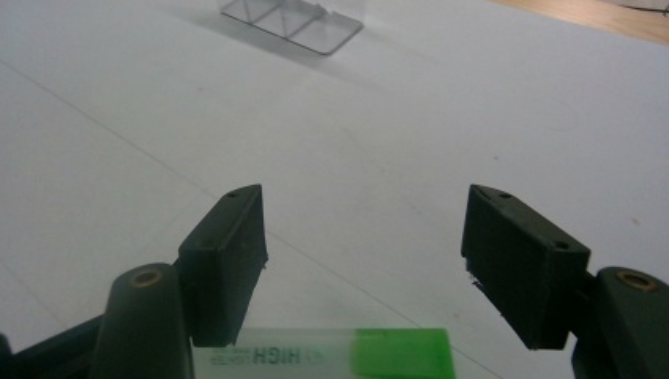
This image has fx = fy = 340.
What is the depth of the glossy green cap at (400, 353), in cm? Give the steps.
Actual size ≈ 4.0 cm
Edges: (352, 353), (450, 353)
Size in the image = 450 - 352 = 98 px
Distance from the camera = focal length * actual size / size in the image = 340 * 4.0 / 98 = 13.9 cm
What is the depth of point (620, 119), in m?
0.230
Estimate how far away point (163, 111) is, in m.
0.243
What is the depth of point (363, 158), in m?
0.215
